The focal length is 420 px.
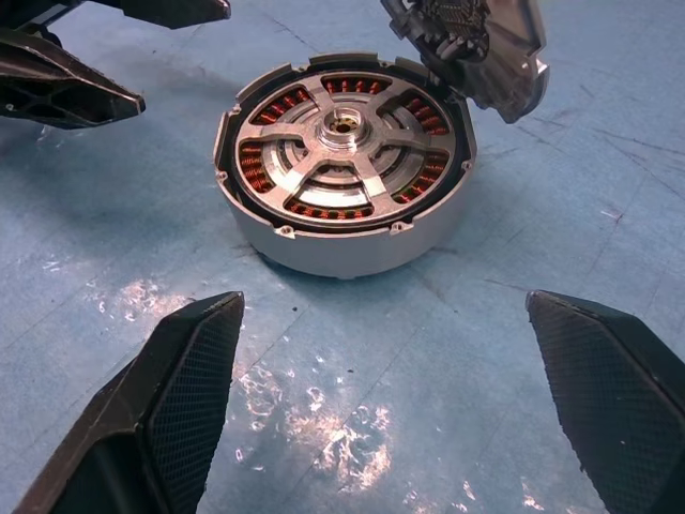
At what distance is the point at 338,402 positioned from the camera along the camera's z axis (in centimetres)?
13.6

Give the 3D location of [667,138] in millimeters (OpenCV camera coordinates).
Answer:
(148, -54, 189)

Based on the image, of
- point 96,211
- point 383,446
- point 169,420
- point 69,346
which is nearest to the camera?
point 169,420

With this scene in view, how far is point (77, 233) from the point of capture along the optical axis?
17.5 cm

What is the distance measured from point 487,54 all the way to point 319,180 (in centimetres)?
6.6

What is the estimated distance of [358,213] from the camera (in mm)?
143

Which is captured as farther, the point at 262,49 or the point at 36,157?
the point at 262,49

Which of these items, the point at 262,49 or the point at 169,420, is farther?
the point at 262,49

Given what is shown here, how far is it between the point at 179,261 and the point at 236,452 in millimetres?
75

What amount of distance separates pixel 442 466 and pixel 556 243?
9.4 centimetres

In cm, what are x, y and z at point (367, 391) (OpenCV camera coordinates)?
(0.9, 4.3, 13.7)

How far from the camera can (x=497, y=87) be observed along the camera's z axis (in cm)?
13.4

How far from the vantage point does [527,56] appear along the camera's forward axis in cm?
11.5

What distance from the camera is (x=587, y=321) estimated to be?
0.262ft

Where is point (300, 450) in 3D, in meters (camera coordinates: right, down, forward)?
(-0.012, 0.059, 0.129)

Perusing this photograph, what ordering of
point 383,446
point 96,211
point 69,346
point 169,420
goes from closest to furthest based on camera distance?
point 169,420 → point 383,446 → point 69,346 → point 96,211

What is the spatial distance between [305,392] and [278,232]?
53 mm

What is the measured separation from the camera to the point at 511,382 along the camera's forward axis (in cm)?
13.7

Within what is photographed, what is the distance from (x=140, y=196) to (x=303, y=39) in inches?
5.17

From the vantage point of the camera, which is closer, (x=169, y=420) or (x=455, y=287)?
(x=169, y=420)

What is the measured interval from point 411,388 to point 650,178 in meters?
0.139

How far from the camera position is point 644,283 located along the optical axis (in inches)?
6.03

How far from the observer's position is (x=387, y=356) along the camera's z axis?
14.3cm
